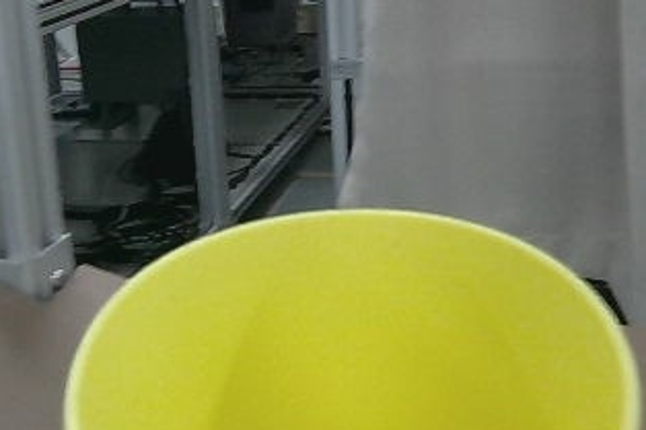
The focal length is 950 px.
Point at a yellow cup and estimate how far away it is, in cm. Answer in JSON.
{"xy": [342, 406], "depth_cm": 16.1}
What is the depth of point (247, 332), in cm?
15.7
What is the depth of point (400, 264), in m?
0.155
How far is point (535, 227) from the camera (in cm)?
101.6
